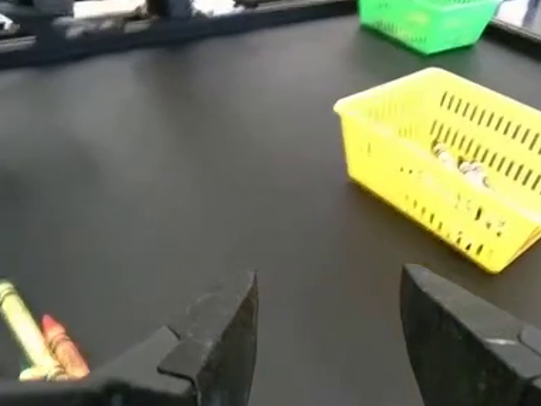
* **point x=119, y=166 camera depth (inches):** 14
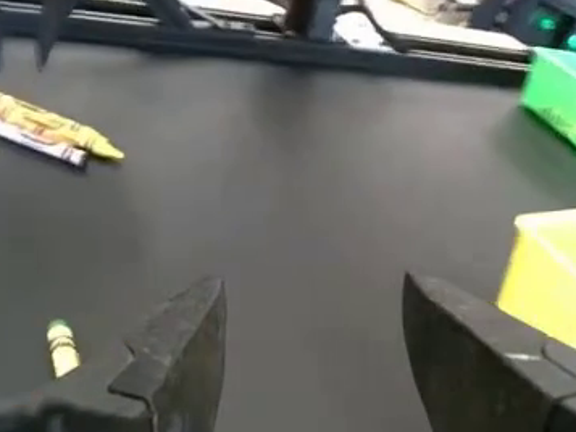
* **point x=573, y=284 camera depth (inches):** 10
